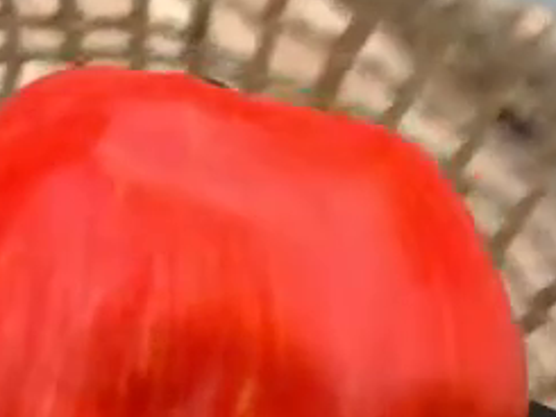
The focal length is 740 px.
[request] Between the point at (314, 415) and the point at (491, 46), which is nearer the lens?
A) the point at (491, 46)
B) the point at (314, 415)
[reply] B)
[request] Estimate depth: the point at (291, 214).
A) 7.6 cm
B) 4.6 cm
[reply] A)
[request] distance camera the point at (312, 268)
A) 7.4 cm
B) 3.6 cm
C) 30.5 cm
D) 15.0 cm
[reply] A)
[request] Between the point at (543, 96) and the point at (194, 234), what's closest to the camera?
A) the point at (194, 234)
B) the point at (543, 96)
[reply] A)
